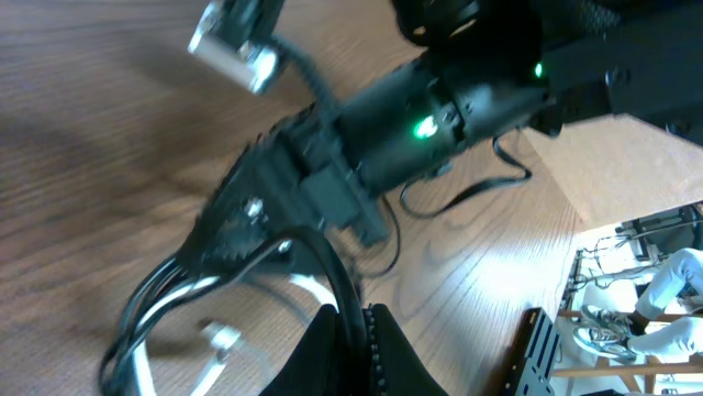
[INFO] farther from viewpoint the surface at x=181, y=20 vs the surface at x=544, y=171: the surface at x=544, y=171
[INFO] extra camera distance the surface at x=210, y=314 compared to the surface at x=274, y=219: 15 centimeters
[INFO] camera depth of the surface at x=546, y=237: 70 centimeters
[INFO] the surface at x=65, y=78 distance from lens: 30 centimeters
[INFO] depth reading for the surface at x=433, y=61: 16 centimeters
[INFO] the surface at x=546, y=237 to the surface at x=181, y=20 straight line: 70 centimeters
